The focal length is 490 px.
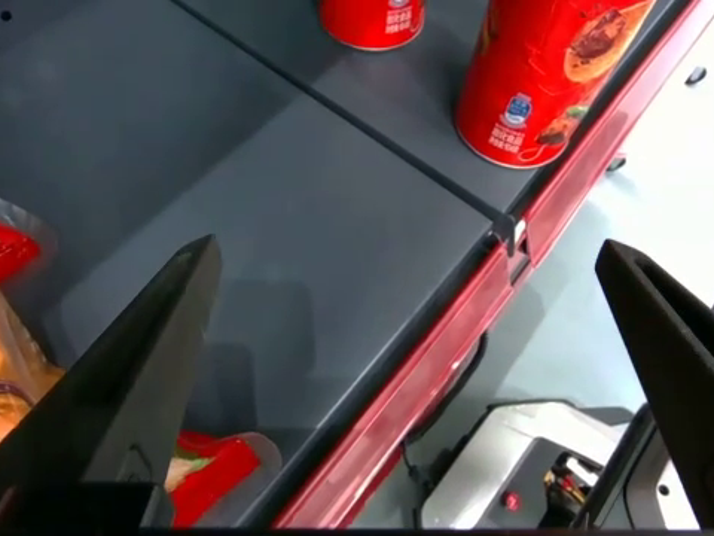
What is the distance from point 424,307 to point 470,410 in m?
0.916

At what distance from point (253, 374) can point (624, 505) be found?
0.305 meters

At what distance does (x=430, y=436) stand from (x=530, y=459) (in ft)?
0.727

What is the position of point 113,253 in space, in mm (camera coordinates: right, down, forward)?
(-118, -7, 244)

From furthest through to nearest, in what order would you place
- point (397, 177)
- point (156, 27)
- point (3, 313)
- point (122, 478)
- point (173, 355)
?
1. point (156, 27)
2. point (397, 177)
3. point (3, 313)
4. point (173, 355)
5. point (122, 478)

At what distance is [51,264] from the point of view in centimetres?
24.1

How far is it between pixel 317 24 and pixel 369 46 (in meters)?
0.042

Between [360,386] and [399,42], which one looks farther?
[399,42]

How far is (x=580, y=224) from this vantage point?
132.4 cm

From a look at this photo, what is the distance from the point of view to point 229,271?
241mm

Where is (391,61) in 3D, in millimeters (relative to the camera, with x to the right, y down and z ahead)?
(22, -127, 304)

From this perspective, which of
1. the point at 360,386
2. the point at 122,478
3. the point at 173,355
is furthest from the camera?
the point at 360,386

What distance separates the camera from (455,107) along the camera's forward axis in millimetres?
287

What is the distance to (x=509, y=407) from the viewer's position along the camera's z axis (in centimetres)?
93.0

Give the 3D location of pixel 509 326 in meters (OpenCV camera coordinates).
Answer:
(0.371, 0.144, 1.168)

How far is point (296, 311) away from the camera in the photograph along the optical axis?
0.764 ft

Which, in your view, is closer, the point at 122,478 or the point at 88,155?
the point at 122,478

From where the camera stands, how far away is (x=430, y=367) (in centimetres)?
24.4

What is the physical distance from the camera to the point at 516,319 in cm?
117.8

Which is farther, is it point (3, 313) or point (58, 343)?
point (58, 343)

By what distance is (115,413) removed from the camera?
0.076 meters

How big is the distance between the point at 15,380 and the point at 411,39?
0.275 meters
